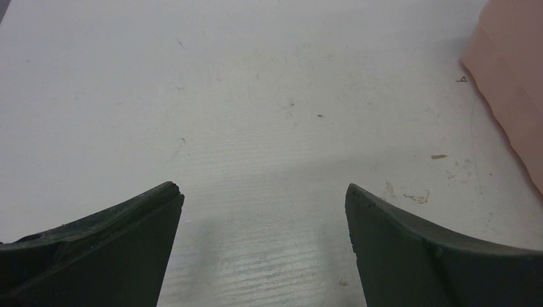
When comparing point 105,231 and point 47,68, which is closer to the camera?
point 105,231

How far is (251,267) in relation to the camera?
7.02 inches

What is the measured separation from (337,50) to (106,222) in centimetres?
25.3

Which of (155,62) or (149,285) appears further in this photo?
(155,62)

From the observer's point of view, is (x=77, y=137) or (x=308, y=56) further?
(x=308, y=56)

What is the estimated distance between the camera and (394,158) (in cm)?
21.5

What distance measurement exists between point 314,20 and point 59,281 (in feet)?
1.005

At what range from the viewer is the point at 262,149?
220 mm

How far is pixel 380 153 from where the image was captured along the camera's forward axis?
0.217m

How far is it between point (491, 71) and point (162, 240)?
10.58 inches

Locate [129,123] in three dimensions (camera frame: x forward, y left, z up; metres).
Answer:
(0.233, 0.118, 0.028)

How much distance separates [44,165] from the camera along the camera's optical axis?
21.4cm

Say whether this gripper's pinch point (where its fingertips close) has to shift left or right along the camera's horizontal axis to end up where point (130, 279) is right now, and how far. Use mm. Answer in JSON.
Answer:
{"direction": "left", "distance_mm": 42}

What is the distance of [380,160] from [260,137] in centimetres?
9.5

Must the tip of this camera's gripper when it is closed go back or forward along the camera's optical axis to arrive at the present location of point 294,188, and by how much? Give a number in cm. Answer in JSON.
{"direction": "forward", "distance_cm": 5.5}

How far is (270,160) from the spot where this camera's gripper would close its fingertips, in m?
0.067

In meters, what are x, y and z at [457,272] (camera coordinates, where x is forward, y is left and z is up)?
(0.063, -0.043, -0.027)

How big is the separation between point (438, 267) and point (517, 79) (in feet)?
0.664

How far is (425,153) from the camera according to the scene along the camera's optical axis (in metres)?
0.216

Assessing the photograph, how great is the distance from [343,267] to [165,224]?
116 millimetres

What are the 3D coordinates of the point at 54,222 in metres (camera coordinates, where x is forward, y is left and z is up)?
(0.192, 0.151, -0.046)

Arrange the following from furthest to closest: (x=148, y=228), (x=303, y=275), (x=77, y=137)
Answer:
(x=77, y=137), (x=303, y=275), (x=148, y=228)

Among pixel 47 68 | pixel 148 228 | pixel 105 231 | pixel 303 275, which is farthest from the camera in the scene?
pixel 47 68

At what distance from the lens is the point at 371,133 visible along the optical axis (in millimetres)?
226

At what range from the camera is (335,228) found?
0.622 feet

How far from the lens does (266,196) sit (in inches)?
7.93

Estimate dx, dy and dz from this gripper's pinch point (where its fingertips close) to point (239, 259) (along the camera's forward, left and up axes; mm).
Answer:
(31, 15, -50)
